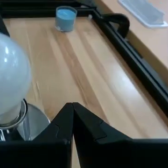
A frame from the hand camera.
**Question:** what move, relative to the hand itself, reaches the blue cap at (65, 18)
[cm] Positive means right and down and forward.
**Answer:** 0, -7, 29

